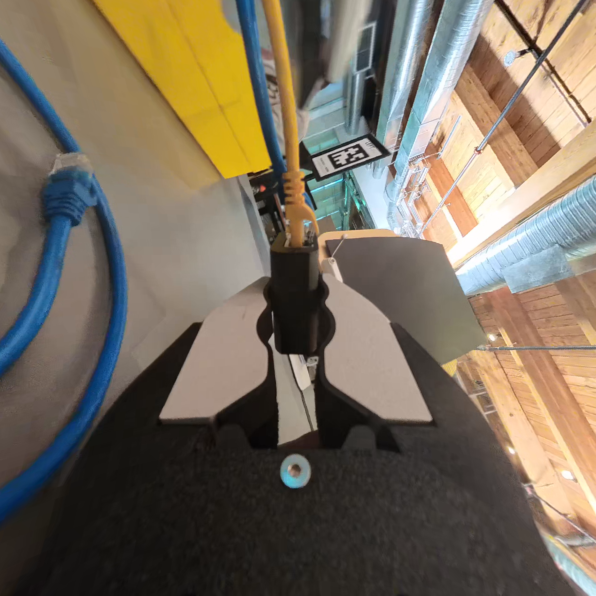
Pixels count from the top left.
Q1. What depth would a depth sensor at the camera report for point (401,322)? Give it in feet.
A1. 1.6

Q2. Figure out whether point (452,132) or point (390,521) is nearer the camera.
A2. point (390,521)

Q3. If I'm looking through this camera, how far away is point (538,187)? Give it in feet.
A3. 7.3

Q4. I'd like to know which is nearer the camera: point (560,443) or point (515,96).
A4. point (515,96)

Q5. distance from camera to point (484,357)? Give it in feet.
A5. 15.3

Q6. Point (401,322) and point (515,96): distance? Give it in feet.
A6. 10.3

